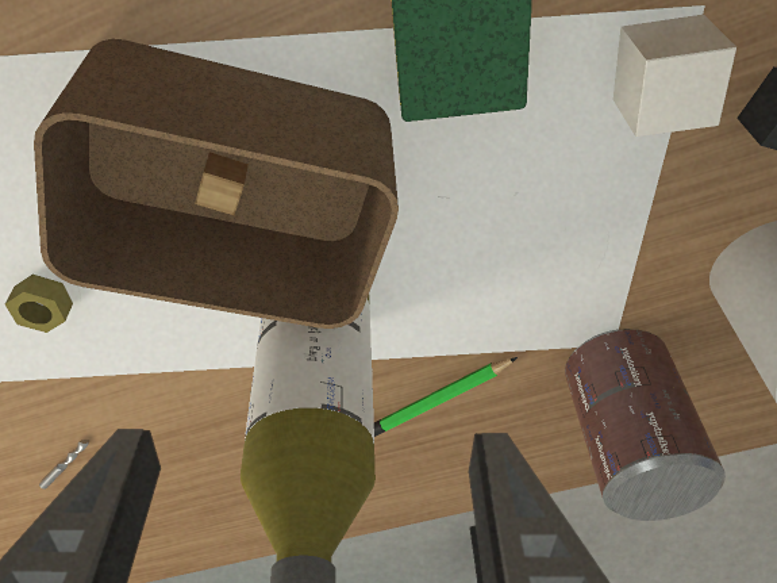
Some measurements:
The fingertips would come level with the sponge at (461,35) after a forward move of 9.0in.
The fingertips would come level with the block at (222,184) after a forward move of 9.1in.
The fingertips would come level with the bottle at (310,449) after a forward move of 4.8in.
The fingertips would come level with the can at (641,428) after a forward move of 7.4in.
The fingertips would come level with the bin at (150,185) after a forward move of 9.9in.
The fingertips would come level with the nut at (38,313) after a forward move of 9.9in.
